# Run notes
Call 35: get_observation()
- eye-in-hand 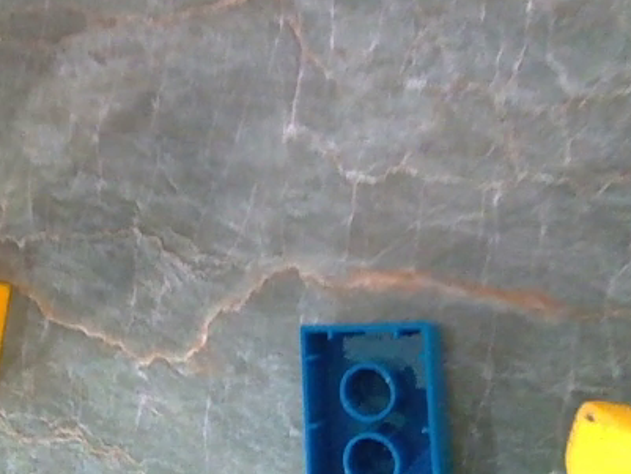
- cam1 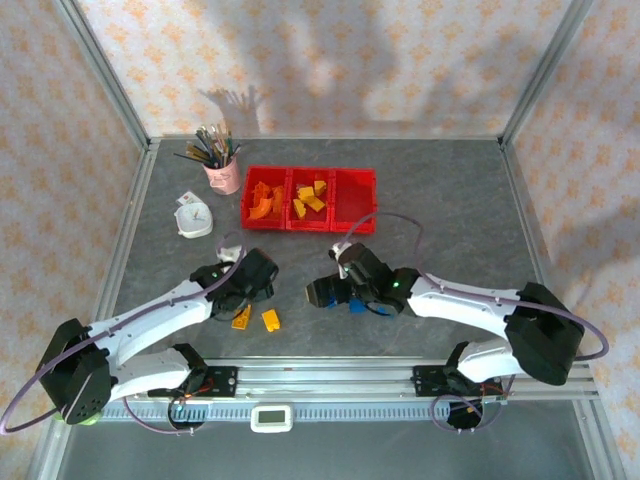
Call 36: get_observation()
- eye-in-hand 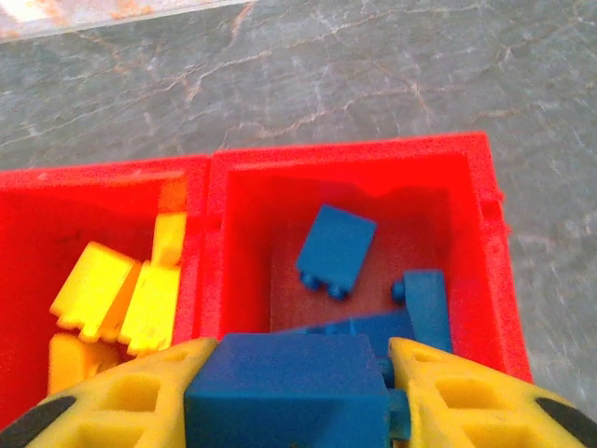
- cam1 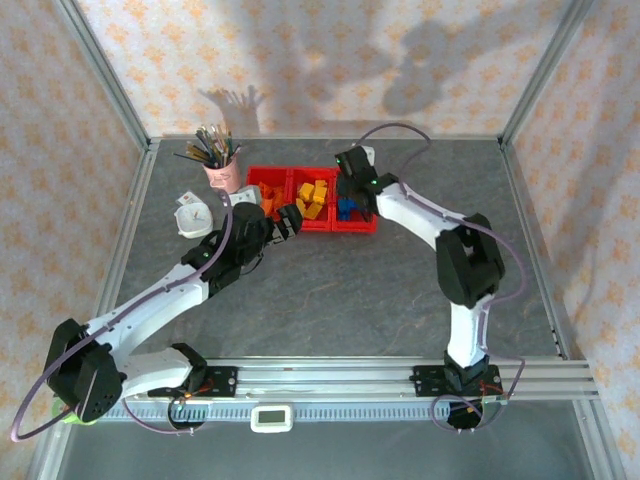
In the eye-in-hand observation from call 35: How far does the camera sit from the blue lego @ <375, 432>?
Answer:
~14.9 centimetres
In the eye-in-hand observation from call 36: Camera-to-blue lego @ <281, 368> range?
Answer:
~7.6 centimetres
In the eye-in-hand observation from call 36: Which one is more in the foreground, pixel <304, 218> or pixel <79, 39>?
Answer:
pixel <304, 218>
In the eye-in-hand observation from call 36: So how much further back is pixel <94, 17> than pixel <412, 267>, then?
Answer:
~11.7 centimetres
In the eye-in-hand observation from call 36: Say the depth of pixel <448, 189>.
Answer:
~17.3 centimetres
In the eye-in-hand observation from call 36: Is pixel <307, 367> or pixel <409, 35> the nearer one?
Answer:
pixel <307, 367>
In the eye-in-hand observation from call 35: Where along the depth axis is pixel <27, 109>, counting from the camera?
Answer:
~22.3 centimetres
